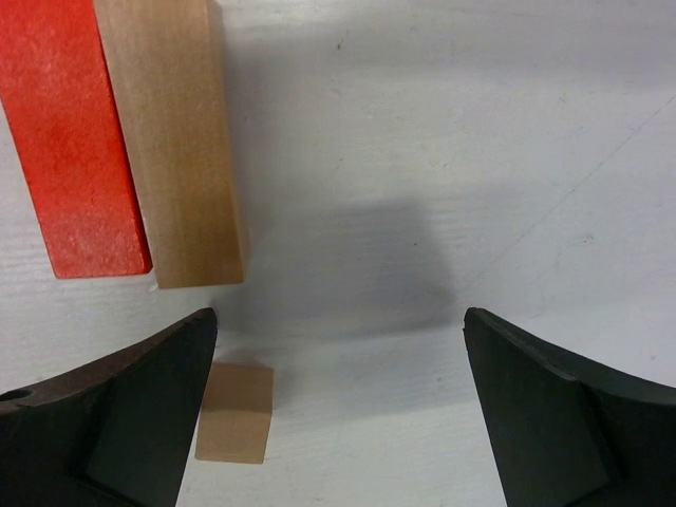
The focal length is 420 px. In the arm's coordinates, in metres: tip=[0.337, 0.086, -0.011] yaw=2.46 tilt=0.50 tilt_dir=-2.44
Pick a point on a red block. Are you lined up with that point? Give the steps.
Red block: pixel (55, 85)
Going straight down, the gripper lands at: (341, 302)
Gap right in the image: about -0.070 m
Gap up in the image: about 0.075 m
Image right, in the arm's axes = (cos(yaw), sin(yaw)) = (cos(2.46), sin(2.46)) = (-0.777, 0.630)
Image up, in the arm's axes = (-sin(yaw), cos(yaw)) = (-0.630, -0.777)
Move = gap right * image right + gap up * image up = -0.070 * (-0.777, 0.630) + 0.075 * (-0.630, -0.777) = (0.007, -0.102) m
Goal = tip + move = (0.337, 0.086) + (0.007, -0.102) = (0.344, -0.016) m
Length of the move = sqrt(0.007^2 + (-0.102)^2) = 0.102 m
Lined up (within 0.02 m)? 0.102 >= 0.02, so no
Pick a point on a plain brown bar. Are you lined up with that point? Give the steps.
Plain brown bar: pixel (163, 44)
Going straight down, the gripper lands at: (341, 302)
Gap right in the image: about -0.044 m
Gap up in the image: about 0.083 m
Image right, in the arm's axes = (cos(yaw), sin(yaw)) = (cos(2.46), sin(2.46)) = (-0.777, 0.630)
Image up, in the arm's axes = (-sin(yaw), cos(yaw)) = (-0.630, -0.777)
Move = gap right * image right + gap up * image up = -0.044 * (-0.777, 0.630) + 0.083 * (-0.630, -0.777) = (-0.018, -0.092) m
Goal = tip + move = (0.337, 0.086) + (-0.018, -0.092) = (0.319, -0.006) m
Length of the move = sqrt((-0.018)^2 + (-0.092)^2) = 0.094 m
Lined up (within 0.02 m)? 0.094 >= 0.02, so no
